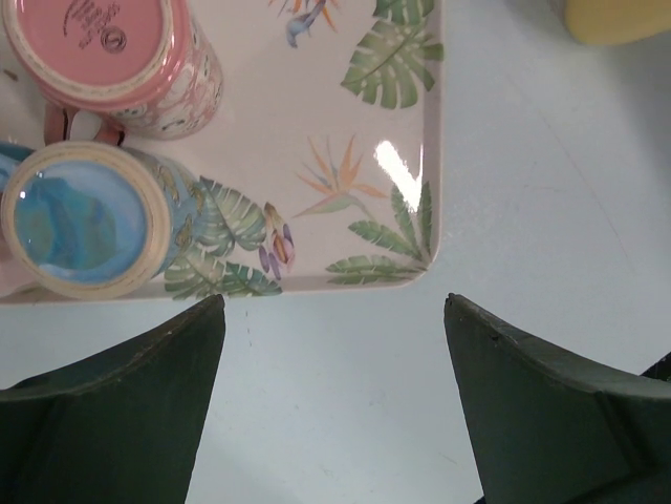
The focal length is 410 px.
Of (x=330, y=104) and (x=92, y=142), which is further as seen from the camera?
(x=330, y=104)

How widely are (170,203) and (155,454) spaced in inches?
6.26

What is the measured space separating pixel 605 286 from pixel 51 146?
17.75 inches

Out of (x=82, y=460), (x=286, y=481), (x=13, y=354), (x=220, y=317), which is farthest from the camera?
(x=286, y=481)

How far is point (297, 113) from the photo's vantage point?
0.326 m

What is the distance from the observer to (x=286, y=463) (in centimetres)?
37.4

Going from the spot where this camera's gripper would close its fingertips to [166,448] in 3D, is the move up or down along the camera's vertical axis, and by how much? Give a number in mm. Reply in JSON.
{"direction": "down", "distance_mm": 29}

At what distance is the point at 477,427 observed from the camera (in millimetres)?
116

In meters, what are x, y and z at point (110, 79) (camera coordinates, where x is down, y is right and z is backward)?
(-0.086, -0.112, -0.199)

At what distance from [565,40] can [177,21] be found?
323 mm

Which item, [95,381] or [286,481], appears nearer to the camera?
[95,381]

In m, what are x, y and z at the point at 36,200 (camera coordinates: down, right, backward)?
(-0.028, -0.152, -0.204)

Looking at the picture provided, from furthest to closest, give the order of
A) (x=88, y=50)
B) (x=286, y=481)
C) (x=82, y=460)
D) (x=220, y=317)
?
(x=286, y=481) → (x=88, y=50) → (x=220, y=317) → (x=82, y=460)

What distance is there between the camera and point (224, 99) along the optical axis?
317 millimetres

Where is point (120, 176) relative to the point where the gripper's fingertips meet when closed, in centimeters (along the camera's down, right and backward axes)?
(-5.7, -11.0, -5.8)

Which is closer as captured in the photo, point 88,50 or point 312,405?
point 88,50

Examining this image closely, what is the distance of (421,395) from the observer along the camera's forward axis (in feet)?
1.253

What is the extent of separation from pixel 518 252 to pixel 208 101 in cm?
29.1

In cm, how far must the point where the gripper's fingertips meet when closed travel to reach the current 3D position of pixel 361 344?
22.7

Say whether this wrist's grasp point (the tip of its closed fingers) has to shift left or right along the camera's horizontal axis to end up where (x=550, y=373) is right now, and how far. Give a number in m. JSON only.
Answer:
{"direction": "right", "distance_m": 0.042}

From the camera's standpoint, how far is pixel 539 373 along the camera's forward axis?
0.259 feet

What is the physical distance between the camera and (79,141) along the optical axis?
20.6 centimetres

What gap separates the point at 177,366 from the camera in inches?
4.18

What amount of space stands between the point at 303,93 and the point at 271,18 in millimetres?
60

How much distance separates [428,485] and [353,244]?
9.86 inches

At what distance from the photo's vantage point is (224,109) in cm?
31.8

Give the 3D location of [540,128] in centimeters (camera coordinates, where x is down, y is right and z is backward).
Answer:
(-11.2, 17.8, -36.0)
